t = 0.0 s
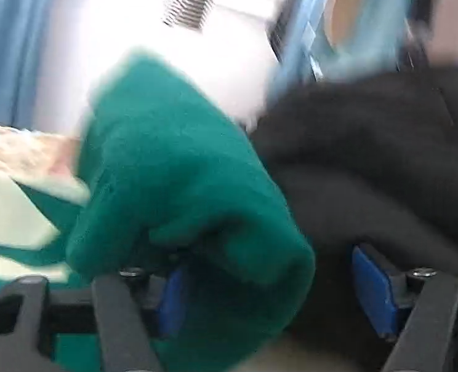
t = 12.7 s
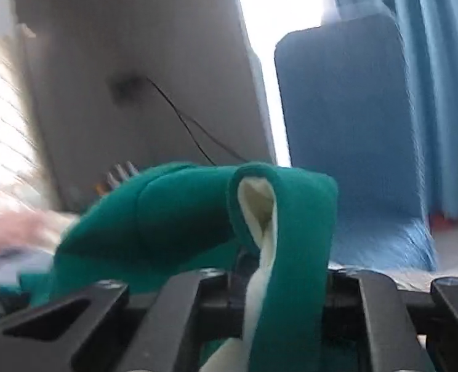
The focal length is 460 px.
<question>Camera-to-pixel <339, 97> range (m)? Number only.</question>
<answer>1.16</answer>
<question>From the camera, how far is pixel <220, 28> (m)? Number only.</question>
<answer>1.25</answer>
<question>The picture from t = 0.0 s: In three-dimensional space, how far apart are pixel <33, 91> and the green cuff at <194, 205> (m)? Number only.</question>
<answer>2.12</answer>
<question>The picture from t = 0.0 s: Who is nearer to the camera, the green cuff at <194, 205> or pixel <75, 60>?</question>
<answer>green cuff at <194, 205></answer>
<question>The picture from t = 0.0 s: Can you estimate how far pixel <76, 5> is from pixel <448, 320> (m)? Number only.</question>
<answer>2.23</answer>
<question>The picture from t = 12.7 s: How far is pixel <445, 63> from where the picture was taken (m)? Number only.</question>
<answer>1.67</answer>
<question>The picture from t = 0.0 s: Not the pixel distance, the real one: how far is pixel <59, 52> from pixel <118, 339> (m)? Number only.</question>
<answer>2.22</answer>
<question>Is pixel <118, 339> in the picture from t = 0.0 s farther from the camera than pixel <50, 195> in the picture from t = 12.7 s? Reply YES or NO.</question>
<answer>NO</answer>
